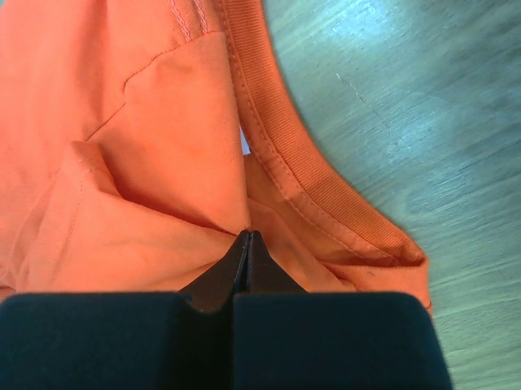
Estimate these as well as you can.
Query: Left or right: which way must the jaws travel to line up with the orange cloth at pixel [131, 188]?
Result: Looks like left.
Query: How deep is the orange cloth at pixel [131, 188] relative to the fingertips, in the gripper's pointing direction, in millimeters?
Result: Approximately 29 millimeters.
